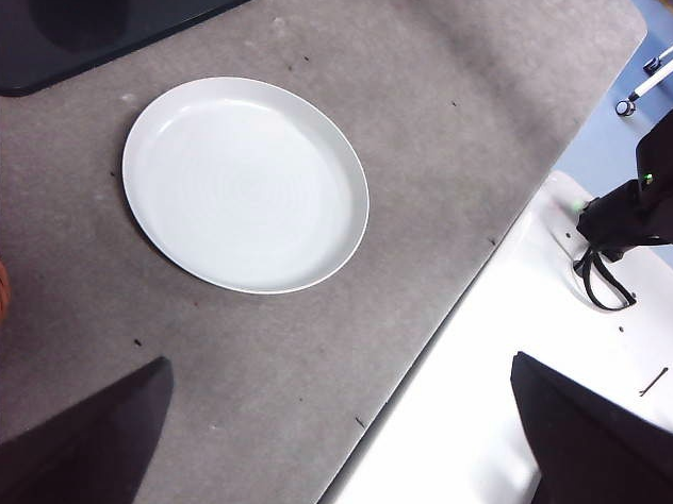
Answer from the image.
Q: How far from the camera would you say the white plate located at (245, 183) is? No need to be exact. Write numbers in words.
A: Thirty-eight centimetres
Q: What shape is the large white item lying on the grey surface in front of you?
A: Round and shallow
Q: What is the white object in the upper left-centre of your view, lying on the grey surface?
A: Plate
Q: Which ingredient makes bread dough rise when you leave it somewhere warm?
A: Yeast
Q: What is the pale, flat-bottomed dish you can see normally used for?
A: It is normally used for serving or holding food.
